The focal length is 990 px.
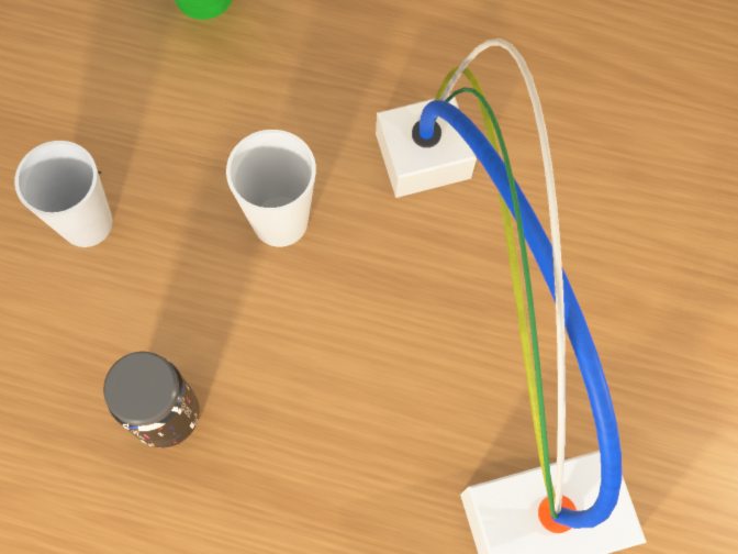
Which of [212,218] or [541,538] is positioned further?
[212,218]

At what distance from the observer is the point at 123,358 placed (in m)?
0.751

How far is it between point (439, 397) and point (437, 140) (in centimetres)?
22.6

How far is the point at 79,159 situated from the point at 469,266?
1.164ft

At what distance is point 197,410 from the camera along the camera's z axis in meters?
0.831

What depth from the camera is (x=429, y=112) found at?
78.3 cm

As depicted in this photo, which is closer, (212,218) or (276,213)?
(276,213)

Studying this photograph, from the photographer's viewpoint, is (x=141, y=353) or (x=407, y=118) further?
(x=407, y=118)

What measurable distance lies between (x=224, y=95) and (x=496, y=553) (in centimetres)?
49.1

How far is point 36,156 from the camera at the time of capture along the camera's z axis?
82.1cm

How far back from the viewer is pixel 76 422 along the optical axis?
2.771ft

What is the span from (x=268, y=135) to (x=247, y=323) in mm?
171

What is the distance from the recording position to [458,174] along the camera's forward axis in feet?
2.964

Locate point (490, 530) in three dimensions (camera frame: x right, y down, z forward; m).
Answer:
(0.093, 0.195, 0.764)

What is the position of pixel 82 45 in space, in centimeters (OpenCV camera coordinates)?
(-28.1, -22.7, 96.2)

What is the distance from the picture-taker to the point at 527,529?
0.765m

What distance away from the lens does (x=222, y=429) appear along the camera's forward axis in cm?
84.5
